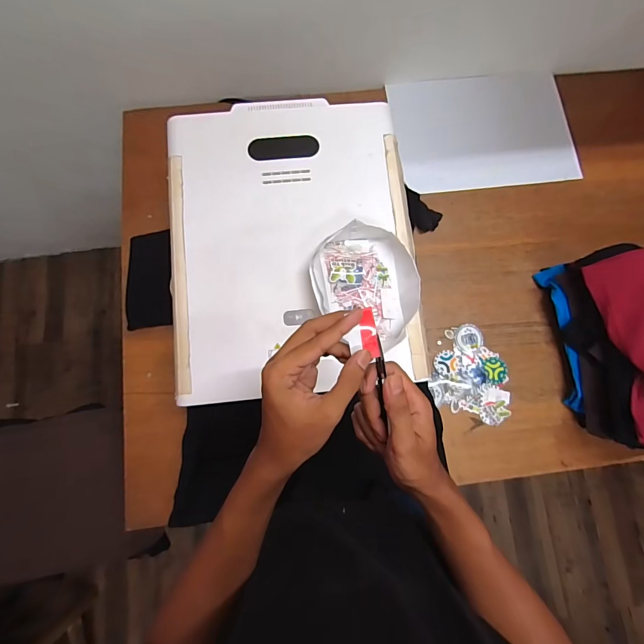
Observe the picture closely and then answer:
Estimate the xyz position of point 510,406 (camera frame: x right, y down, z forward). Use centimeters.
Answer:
(37.7, 16.9, 71.6)

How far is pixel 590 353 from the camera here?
0.674 metres

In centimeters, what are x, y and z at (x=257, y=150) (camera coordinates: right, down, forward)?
(-11.3, -30.0, 62.7)

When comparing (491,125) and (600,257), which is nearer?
(600,257)

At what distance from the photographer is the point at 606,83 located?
853 millimetres

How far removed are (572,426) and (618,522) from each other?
1126 mm

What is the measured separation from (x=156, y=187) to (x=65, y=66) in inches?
48.81

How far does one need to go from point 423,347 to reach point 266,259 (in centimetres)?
29.5

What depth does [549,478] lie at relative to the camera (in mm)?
1435

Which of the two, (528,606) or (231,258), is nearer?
(528,606)

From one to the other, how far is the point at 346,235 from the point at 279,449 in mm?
370

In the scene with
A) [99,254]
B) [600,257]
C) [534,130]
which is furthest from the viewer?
[99,254]

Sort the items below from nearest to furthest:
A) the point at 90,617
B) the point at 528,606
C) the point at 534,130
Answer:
the point at 528,606
the point at 534,130
the point at 90,617

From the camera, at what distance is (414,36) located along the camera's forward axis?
84.7cm

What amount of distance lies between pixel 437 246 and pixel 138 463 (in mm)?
747

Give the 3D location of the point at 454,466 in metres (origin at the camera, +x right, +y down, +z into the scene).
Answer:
(0.258, 0.282, 0.698)

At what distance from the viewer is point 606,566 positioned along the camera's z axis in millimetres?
1397

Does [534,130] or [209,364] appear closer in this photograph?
[209,364]

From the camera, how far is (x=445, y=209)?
2.609 ft

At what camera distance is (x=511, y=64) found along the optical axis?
86.8cm

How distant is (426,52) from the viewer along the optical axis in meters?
0.861

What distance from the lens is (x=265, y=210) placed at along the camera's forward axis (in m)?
0.613

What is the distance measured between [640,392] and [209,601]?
27.03 inches
